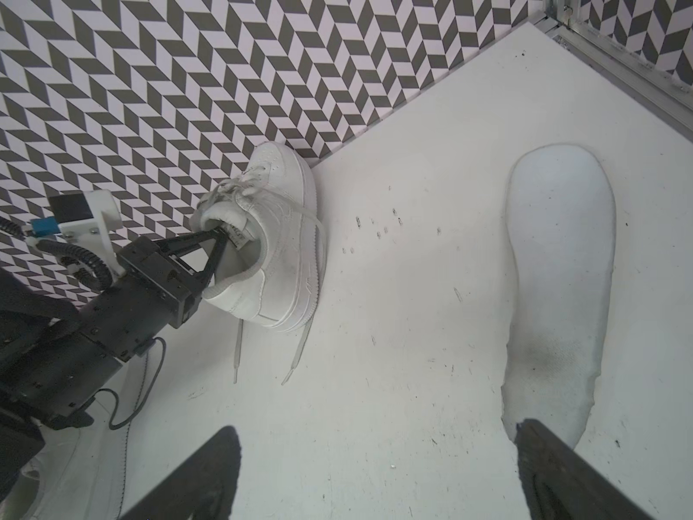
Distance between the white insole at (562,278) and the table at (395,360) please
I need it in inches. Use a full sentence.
The straight-line distance between the white insole at (562,278) and the table at (395,360) is 6.2in.
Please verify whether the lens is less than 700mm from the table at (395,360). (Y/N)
Y
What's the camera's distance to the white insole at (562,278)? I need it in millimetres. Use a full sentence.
From the viewpoint of this photo, the white insole at (562,278) is 239mm away.
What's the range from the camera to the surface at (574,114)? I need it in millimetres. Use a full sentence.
From where the picture was taken, the surface at (574,114) is about 305mm away.
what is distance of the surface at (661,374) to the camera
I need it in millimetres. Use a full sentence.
The surface at (661,374) sits 186mm from the camera.
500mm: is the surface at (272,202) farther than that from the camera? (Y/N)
N
